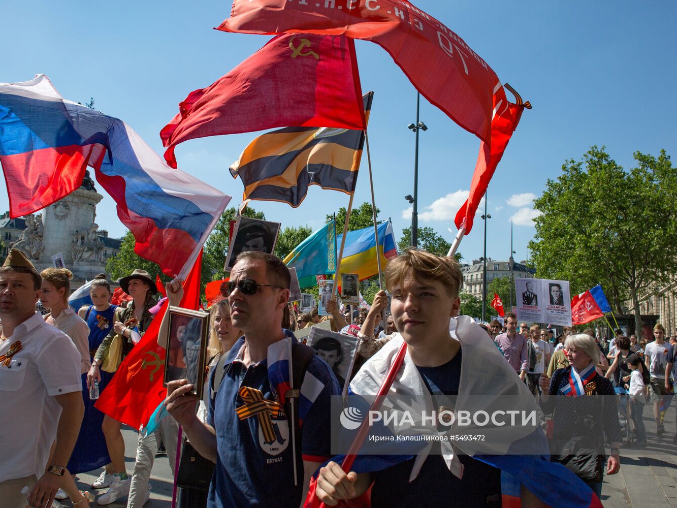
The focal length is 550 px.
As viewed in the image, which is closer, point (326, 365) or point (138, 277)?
point (326, 365)

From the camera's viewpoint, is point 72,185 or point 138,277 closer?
point 72,185

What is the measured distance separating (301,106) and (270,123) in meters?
0.29

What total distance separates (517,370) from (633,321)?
1641 centimetres

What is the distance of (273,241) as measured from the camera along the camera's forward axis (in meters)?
5.18

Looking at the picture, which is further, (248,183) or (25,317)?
(248,183)

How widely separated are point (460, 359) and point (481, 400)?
0.61 feet

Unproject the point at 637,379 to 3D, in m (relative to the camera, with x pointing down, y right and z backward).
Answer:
(2.25, 5.36, -9.90)

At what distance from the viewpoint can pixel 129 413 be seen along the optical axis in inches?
160

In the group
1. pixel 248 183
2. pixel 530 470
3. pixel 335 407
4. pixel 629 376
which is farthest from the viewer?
pixel 629 376

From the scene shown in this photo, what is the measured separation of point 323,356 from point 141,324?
2.96m

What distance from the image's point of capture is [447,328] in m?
2.13

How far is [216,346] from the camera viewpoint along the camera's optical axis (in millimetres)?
4168

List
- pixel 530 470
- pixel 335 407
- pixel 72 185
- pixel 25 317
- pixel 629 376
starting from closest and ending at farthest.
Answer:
1. pixel 530 470
2. pixel 335 407
3. pixel 25 317
4. pixel 72 185
5. pixel 629 376

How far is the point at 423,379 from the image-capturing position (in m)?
2.06

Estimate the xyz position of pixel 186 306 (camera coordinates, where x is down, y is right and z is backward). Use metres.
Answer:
(0.40, -1.16, -4.20)

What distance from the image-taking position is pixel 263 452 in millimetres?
2189

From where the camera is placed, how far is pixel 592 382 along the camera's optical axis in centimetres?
475

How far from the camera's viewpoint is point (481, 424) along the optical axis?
6.20 feet

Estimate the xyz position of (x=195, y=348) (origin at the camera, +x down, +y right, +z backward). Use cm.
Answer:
(43, -65, -250)

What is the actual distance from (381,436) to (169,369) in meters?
1.13

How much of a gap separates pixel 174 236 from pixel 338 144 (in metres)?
2.25

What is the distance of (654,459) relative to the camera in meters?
8.11
